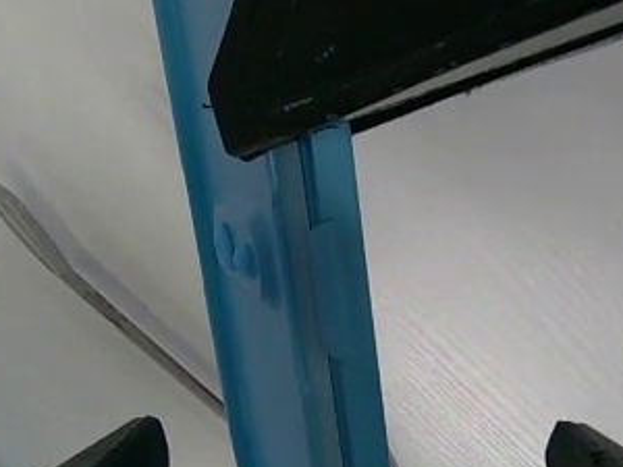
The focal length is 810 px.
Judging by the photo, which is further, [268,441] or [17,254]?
[17,254]

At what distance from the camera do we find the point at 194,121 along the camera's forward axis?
20.5 centimetres

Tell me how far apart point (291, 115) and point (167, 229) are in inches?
11.61

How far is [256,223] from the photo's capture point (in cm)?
16.0

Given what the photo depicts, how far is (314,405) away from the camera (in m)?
0.14

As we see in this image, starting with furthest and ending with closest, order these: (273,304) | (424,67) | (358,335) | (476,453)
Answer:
(476,453), (273,304), (358,335), (424,67)

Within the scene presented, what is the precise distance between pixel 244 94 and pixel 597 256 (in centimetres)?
32.2

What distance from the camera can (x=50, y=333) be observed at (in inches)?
15.83

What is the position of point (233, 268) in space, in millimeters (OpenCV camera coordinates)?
(-17, 8, 184)

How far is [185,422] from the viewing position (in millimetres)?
395

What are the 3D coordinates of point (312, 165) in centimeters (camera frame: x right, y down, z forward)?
(0.0, -1.0, 12.9)

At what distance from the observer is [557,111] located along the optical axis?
41.6cm

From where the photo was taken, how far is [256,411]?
203 millimetres

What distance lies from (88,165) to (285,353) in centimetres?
28.2

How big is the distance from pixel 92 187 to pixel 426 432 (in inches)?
8.05

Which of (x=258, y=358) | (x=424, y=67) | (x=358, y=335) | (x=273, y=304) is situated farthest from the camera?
(x=258, y=358)

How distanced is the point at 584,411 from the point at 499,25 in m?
0.34

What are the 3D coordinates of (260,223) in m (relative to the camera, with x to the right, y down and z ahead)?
(-0.009, -0.002, 0.155)

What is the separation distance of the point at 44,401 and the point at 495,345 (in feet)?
0.73

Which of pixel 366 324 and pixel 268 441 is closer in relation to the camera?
pixel 366 324

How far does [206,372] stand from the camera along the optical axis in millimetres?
398

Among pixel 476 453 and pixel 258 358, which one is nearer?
pixel 258 358

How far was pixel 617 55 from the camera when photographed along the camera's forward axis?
420mm
